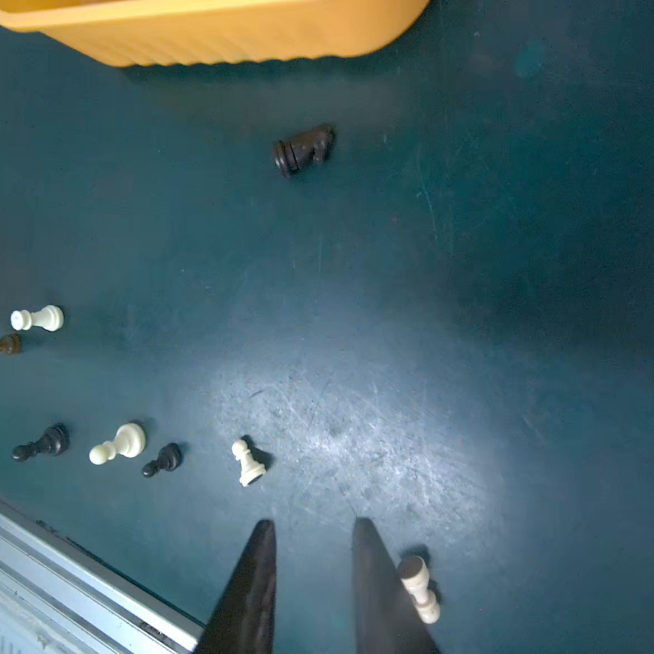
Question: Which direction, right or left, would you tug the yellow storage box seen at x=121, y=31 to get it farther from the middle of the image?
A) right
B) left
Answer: B

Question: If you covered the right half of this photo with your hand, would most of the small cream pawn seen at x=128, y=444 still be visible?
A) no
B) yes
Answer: B

